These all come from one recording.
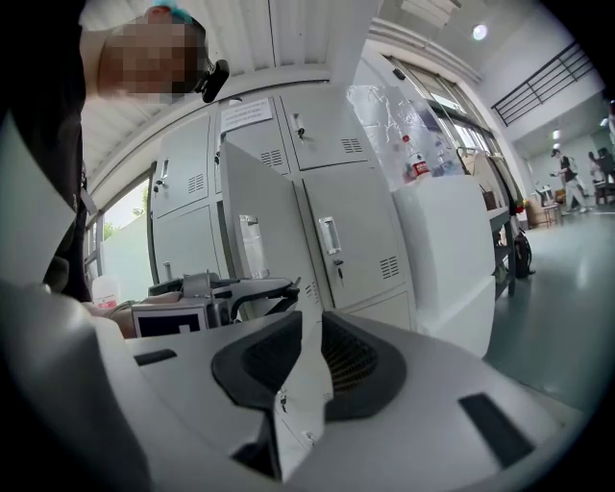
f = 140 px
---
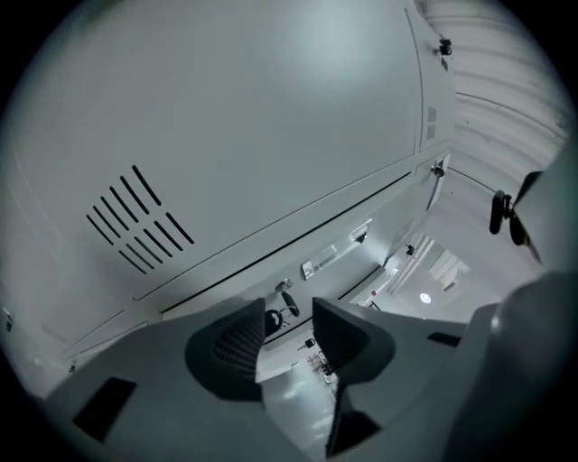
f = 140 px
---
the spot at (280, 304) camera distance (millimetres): 192
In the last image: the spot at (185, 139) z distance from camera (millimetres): 59
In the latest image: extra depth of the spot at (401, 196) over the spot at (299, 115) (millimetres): 124
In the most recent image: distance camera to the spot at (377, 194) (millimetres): 166
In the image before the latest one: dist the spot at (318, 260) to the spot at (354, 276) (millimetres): 121
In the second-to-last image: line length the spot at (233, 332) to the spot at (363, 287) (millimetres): 418
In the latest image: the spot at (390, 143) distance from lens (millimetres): 129
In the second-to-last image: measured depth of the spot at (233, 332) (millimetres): 66
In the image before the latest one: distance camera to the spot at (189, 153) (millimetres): 429
